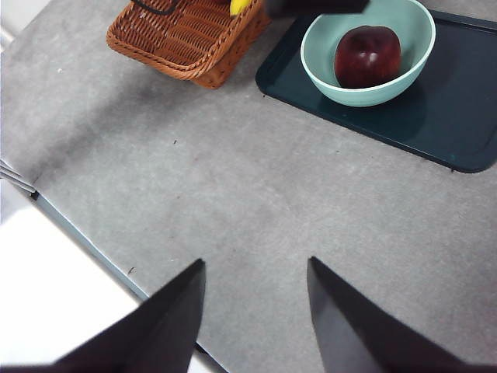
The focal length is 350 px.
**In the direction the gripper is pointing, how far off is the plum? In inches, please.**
9.2 inches ahead.

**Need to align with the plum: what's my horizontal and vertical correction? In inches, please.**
4.0 inches right and 2.6 inches up, roughly.

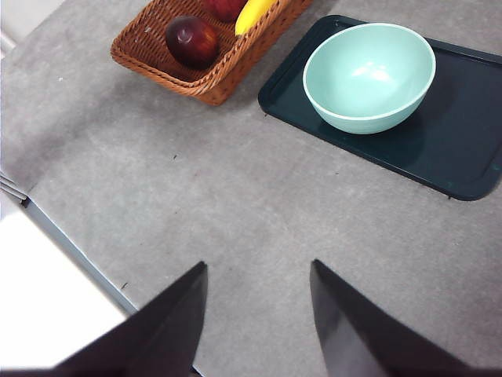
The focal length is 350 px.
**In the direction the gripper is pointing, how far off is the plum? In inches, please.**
14.5 inches ahead.

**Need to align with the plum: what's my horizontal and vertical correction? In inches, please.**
3.1 inches left and 3.2 inches up, roughly.

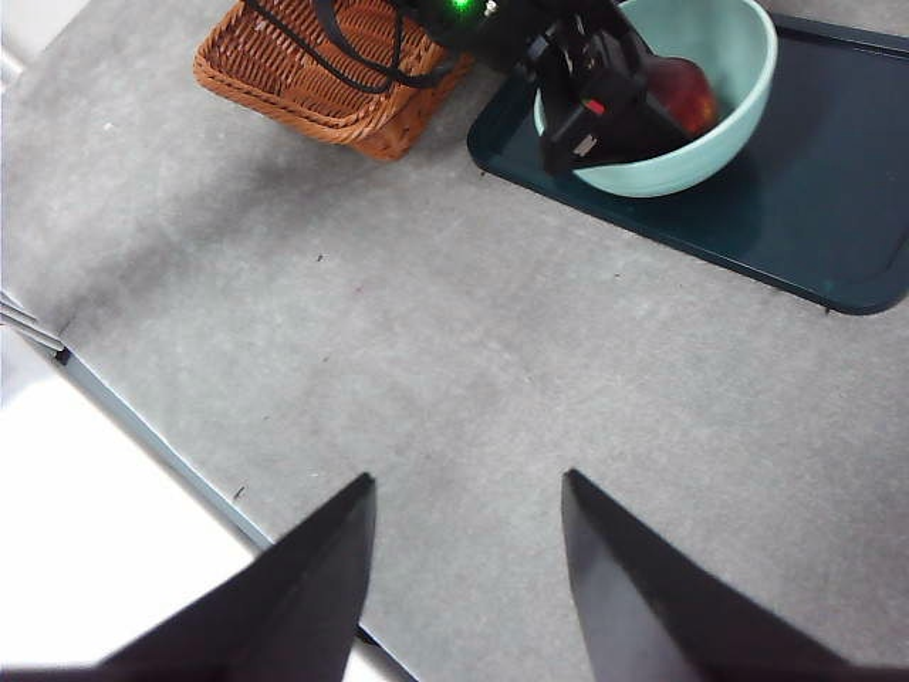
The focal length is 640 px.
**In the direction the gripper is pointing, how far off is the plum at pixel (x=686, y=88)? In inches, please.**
9.0 inches ahead.

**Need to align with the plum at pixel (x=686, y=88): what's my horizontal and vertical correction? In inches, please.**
4.2 inches right and 2.9 inches up, roughly.

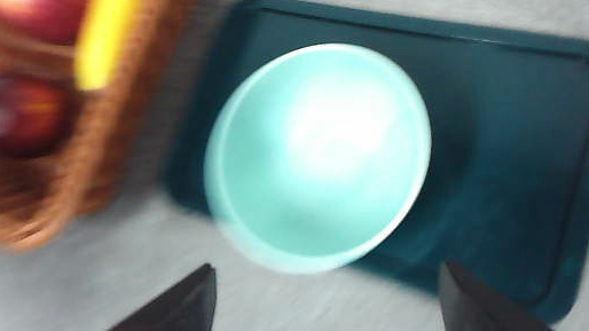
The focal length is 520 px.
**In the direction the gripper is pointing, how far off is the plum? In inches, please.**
9.1 inches ahead.

